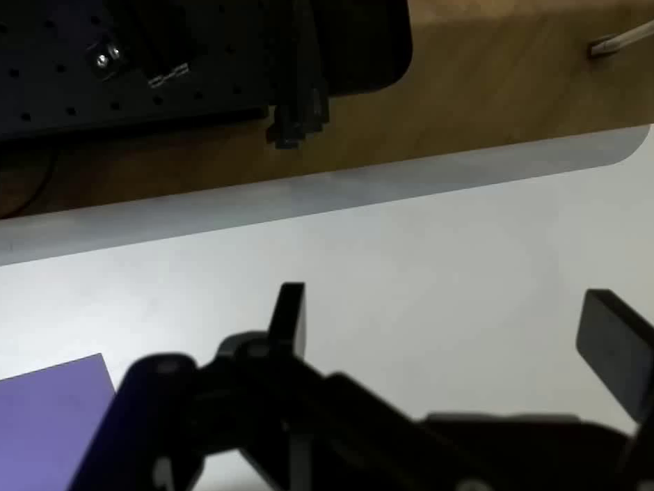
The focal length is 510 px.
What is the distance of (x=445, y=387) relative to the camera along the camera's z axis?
0.513 m

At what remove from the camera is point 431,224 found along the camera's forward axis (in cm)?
48.6

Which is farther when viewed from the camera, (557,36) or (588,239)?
(557,36)

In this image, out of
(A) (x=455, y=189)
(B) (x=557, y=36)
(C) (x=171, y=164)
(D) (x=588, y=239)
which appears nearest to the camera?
(A) (x=455, y=189)

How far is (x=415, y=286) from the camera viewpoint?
0.491 m

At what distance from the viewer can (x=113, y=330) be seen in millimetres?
438

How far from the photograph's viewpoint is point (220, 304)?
17.88 inches

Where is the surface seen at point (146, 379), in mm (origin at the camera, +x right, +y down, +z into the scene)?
(-36, 27, 104)

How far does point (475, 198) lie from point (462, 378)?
7.24 inches

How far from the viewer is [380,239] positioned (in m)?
0.477

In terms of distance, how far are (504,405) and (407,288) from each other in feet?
0.570

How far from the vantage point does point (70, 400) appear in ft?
1.440

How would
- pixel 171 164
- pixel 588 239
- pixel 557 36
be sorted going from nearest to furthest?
pixel 588 239 < pixel 171 164 < pixel 557 36

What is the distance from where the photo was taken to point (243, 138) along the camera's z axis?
4.186 ft

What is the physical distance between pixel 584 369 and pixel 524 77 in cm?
110.0

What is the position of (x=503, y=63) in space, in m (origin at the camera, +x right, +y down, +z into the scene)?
(0.491, -0.506, 1.402)

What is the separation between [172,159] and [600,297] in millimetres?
1207

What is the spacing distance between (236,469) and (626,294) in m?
0.445

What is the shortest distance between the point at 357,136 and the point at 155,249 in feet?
3.194

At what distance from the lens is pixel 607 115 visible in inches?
58.34

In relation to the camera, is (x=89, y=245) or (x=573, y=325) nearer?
(x=89, y=245)

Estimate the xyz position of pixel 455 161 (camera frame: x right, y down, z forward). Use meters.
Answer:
(0.124, -0.081, 0.489)
